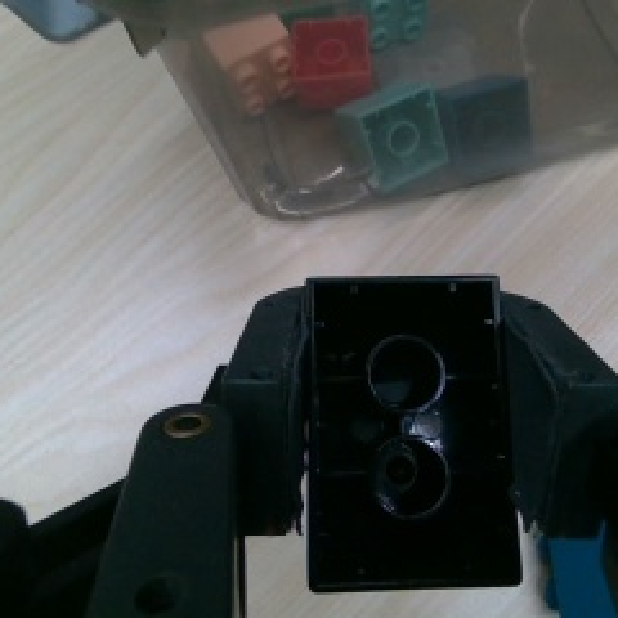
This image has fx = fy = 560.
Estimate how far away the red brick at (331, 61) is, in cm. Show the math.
Actual size ~ 2.1 cm
Opposite edges: (291, 64), (370, 60)
Size in the image = sqrt((370 - 291)**2 + (64 - 60)**2) = 79 px
Depth = focal length * actual size / size in the image = 560 * 2.1 / 79 = 14.9 cm
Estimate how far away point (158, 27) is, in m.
0.116
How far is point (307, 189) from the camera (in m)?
0.215
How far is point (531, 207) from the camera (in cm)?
23.4
